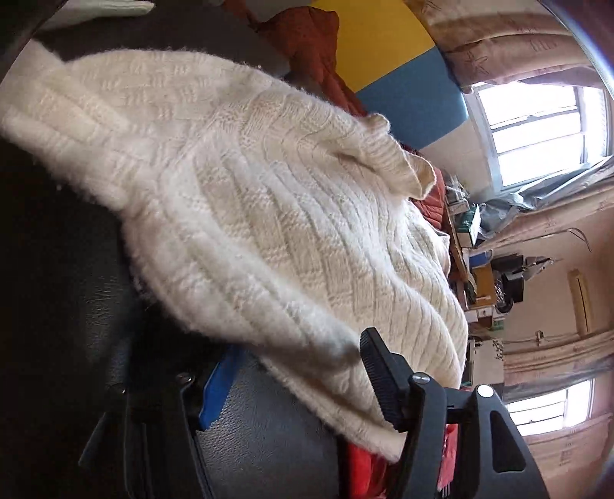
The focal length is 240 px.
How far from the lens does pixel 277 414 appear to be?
15.5 cm

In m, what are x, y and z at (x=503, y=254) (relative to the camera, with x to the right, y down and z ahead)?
(1.988, -0.113, 1.714)

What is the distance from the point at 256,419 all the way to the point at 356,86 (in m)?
0.95

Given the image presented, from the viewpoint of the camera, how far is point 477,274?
5.868 ft

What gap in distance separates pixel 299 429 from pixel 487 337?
311.4 centimetres

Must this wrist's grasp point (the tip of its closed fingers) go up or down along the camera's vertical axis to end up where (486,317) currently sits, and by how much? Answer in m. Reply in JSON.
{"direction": "down", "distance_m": 0.544}

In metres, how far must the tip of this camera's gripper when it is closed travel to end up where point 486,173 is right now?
1.69

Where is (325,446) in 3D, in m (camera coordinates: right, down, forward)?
(0.021, 0.175, 0.179)

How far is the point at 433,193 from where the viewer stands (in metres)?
0.68

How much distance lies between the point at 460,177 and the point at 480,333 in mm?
2077

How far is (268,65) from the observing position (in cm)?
24.5

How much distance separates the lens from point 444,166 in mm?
1172

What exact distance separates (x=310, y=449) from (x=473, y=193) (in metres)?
1.75

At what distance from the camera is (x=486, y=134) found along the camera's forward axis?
2.980 feet

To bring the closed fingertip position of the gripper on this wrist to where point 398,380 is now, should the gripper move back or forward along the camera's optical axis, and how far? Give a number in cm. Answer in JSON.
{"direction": "back", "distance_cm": 5.7}

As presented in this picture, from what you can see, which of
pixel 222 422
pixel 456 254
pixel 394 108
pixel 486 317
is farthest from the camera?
pixel 486 317

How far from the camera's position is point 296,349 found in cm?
11.4

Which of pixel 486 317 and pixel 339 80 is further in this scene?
pixel 486 317

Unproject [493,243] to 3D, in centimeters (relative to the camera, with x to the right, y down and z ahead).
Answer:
(132.3, -15.4, 124.2)

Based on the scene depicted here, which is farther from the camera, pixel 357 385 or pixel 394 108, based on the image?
pixel 394 108

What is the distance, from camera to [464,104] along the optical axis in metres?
0.66

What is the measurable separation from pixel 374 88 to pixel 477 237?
3.823 feet

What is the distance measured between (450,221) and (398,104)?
0.69m

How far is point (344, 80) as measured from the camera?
0.65m

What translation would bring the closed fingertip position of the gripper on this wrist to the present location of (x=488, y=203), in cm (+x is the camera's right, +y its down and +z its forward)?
(127.6, -46.5, 108.2)

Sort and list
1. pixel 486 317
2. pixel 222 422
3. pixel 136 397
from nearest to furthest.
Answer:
pixel 136 397 < pixel 222 422 < pixel 486 317

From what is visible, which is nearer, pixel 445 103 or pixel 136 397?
pixel 136 397
